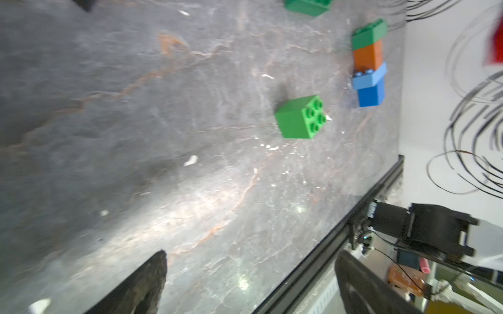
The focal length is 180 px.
[request] Out of the blue brick at (371, 95) and the green square brick at (301, 118), which is closer to the end effector?
[reply] The green square brick
